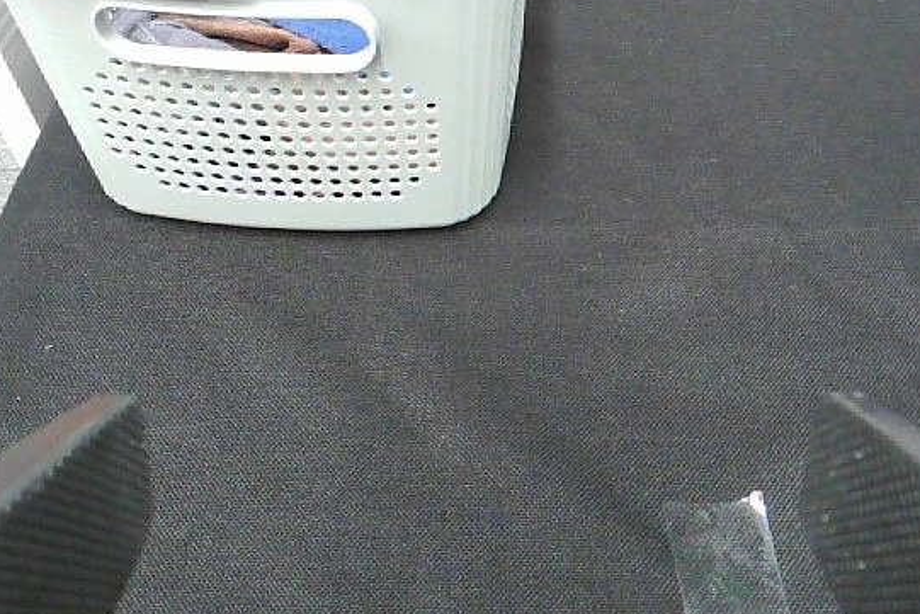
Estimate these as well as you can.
what's the side-to-side gap from the fingers to the basket at [315, 119]
I need it in metres.
Answer:
Left by 0.074 meters
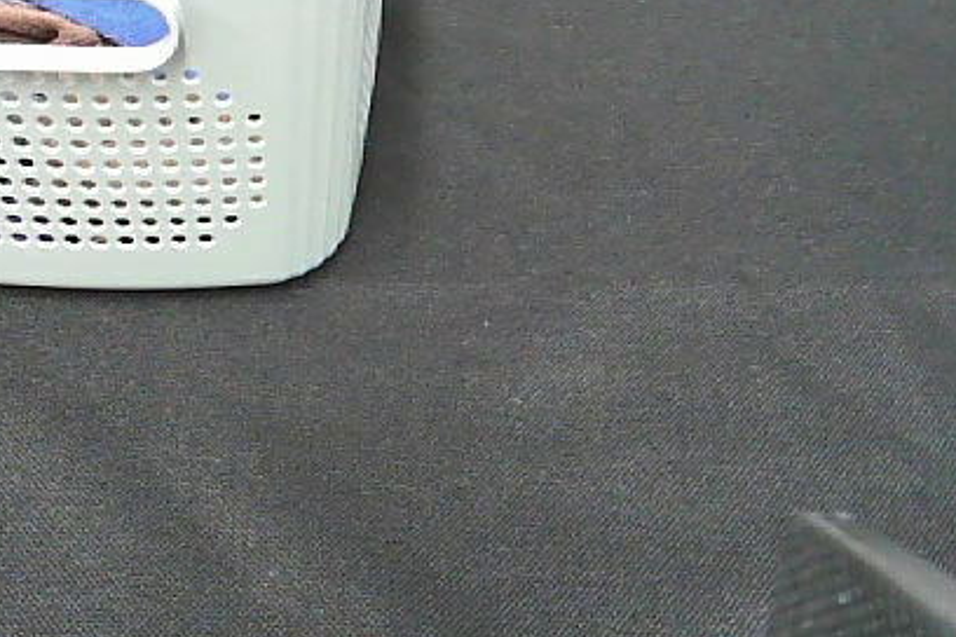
what's the side-to-side gap from the fingers to the basket at [94, 139]
I need it in metres.
Answer:
Left by 0.075 meters
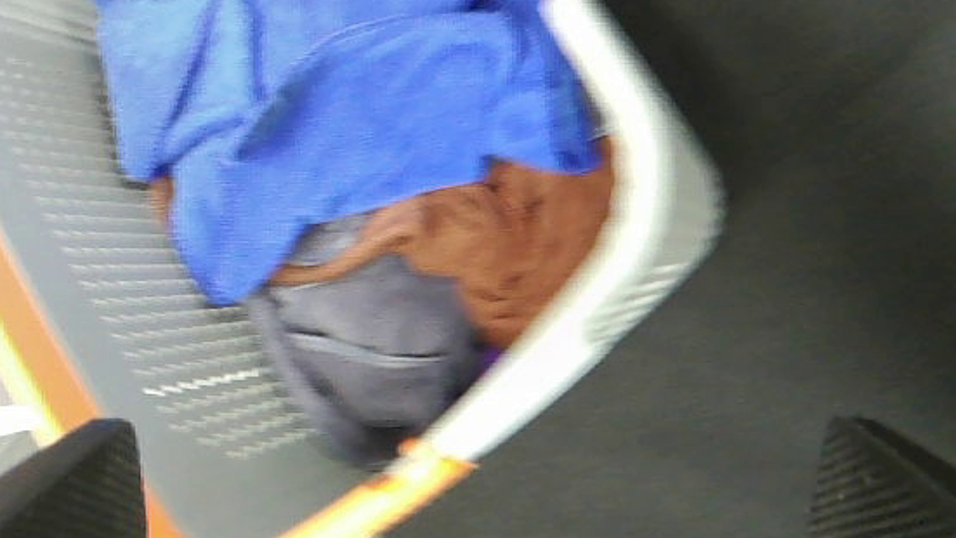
what's the side-to-side gap from the fingers to the brown cloth at [519, 252]
I need it in metres.
Answer:
Right by 0.022 meters
